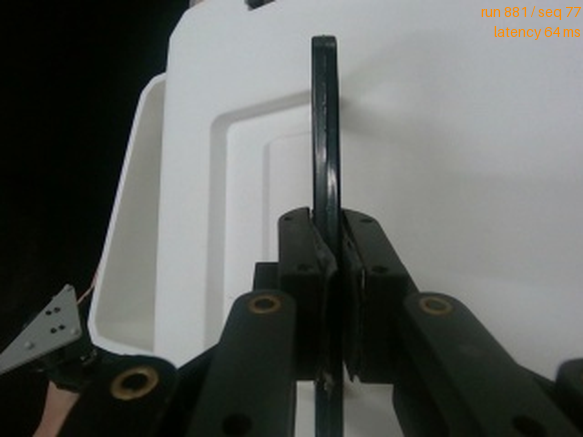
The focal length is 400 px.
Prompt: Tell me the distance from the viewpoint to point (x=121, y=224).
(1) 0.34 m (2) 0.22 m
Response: (1) 0.34 m

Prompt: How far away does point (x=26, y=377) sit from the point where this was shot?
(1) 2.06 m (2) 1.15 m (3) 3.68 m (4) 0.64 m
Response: (2) 1.15 m

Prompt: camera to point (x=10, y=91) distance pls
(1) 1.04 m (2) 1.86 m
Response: (1) 1.04 m

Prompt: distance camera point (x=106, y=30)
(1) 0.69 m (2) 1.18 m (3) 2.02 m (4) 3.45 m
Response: (2) 1.18 m

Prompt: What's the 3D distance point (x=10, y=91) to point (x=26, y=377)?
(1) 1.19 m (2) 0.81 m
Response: (2) 0.81 m

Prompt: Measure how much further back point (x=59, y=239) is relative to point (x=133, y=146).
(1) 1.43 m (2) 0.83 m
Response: (2) 0.83 m

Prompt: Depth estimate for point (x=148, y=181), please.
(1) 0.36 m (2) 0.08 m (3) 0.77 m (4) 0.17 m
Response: (1) 0.36 m

